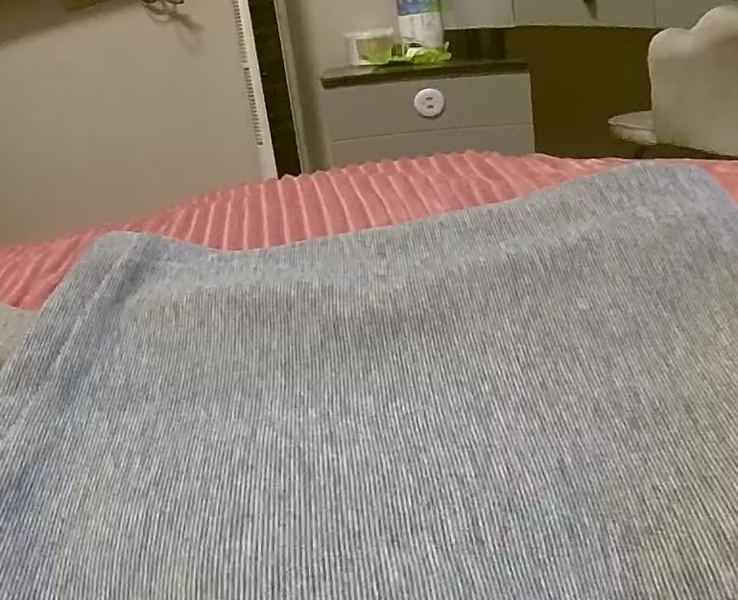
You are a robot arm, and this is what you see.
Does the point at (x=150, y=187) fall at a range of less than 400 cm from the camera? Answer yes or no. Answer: yes
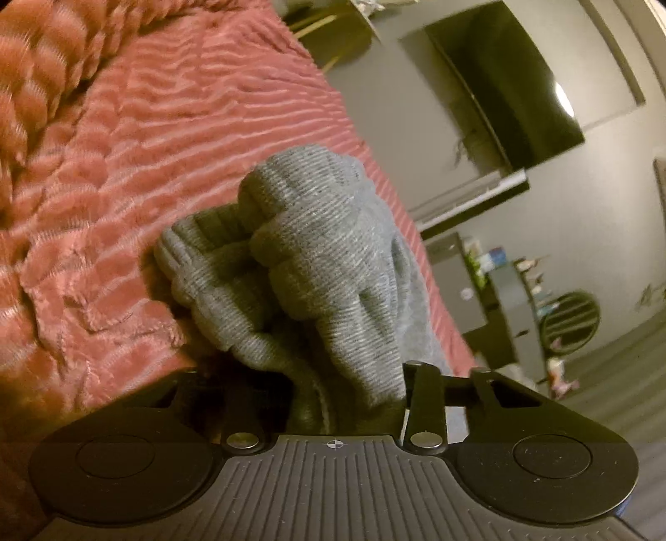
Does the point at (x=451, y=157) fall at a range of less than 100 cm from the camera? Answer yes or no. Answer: no
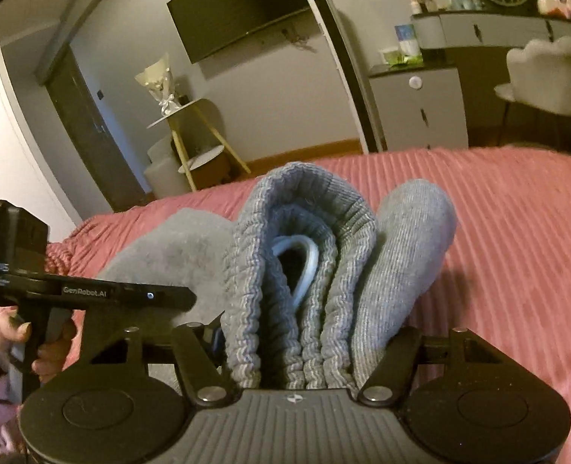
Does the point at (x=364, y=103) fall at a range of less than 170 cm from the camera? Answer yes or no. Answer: yes
